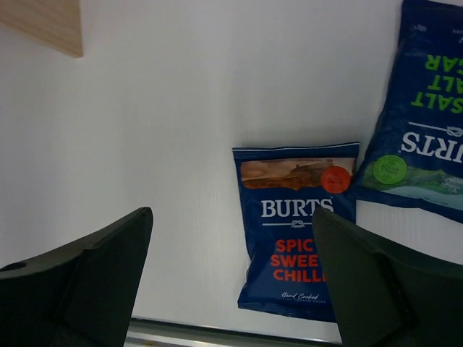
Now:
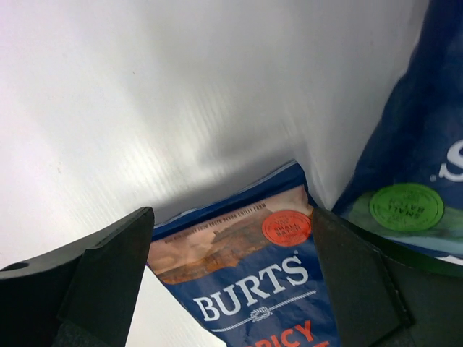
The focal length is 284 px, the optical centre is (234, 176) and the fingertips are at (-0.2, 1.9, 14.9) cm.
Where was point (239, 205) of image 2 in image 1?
[318, 156]
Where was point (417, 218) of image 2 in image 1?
[396, 175]
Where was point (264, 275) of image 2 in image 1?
[309, 202]
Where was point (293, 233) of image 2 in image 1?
[336, 185]
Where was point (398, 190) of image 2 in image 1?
[385, 159]
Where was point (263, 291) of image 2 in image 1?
[305, 211]
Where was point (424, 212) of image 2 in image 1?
[398, 171]
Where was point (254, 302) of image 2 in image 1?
[297, 215]
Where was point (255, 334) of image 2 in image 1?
[289, 234]
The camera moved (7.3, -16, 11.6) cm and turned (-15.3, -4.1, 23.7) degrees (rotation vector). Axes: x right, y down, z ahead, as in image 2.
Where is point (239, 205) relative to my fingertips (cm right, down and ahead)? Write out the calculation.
Match in image 1: (318, 156)
Lens distortion: small
Corrected for the turn = (318, 156) rotated by (15.3, 4.1, -23.7) degrees = (314, 36)
Parallax in y = 36 - 205 = -169 px
Pixels from centre = 36 - 176 = -140 px
Depth = (focal length * move down - pixels from centre * move ahead) / parallax = (284 * (-16) - (-140) * 11.6) / (-169) = (-4544 - (-1624)) / (-169) = -2920 / (-169) = 17.3 cm
Right of the camera = (x - centre x) * depth / focal length = (239 - 234) * 17.3 / 284 = 0.3 cm
Down from the camera = (y - centre y) * depth / focal length = (205 - 176) * 17.3 / 284 = 1.8 cm
Offset = (right, down, depth) - fingertips = (0.3, 1.8, 17.3) - (-0.2, 1.9, 14.9) = (0.5, -0.1, 2.4) cm
Between the fingers? no
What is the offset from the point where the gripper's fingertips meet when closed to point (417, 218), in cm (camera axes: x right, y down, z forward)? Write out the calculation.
Match in image 1: (396, 175)
Lens distortion: small
Corrected for the turn = (396, 175) rotated by (15.3, 4.1, -23.7) degrees = (404, 18)
Parallax in y = 18 - 218 = -200 px
Pixels from centre = 18 - 176 = -158 px
Depth = (focal length * move down - pixels from centre * move ahead) / parallax = (284 * (-16) - (-158) * 11.6) / (-200) = (-4544 - (-1832.8)) / (-200) = -2711.2 / (-200) = 13.6 cm
Right of the camera = (x - centre x) * depth / focal length = (417 - 234) * 13.6 / 284 = 8.8 cm
Down from the camera = (y - centre y) * depth / focal length = (218 - 176) * 13.6 / 284 = 2.0 cm
Offset = (right, down, depth) - fingertips = (8.8, 2.0, 13.6) - (-0.2, 1.9, 14.9) = (9.0, 0.1, -1.3) cm
Between the fingers? no
